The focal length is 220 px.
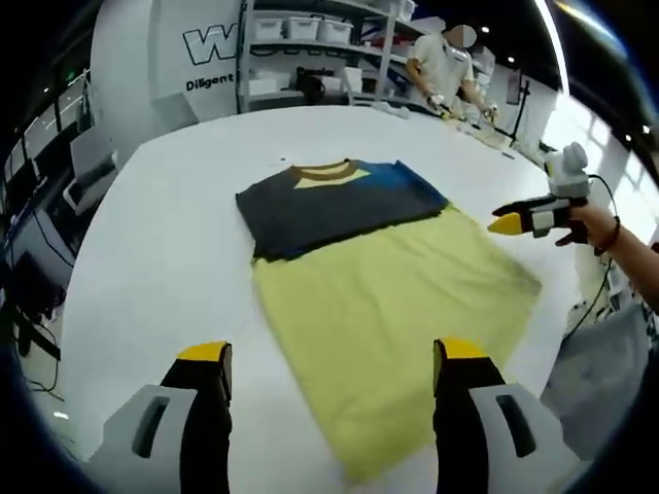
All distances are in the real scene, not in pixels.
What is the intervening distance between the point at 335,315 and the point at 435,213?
244 mm

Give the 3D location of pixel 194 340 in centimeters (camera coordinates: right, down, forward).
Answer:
(-13.6, 9.1, 16.7)

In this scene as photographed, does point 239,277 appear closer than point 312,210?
Yes

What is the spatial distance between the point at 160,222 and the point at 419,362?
1.326ft

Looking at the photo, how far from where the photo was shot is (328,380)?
0.16 m

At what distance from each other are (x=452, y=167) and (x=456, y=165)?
0.135 ft

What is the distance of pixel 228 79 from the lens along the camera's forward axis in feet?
5.41

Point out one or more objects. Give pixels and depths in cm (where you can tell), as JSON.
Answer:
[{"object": "yellow template sheet", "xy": [396, 329], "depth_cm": 19.6}, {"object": "person", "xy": [443, 62]}, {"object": "folded garment", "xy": [340, 201], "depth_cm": 32.4}, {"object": "white table", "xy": [165, 237], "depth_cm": 25.2}]

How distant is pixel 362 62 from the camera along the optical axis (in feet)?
7.16

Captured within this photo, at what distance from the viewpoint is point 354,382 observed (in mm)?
159

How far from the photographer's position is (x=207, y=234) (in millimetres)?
265

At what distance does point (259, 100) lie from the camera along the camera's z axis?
168.7 cm

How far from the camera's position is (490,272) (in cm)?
25.7

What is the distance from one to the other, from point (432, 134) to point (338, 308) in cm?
90.0

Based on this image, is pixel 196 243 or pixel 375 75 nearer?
pixel 196 243

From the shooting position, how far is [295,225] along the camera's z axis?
0.27 metres

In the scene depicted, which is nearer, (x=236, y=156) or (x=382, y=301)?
(x=382, y=301)

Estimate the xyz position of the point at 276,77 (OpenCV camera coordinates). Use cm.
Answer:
(-58.3, -171.5, 167.2)
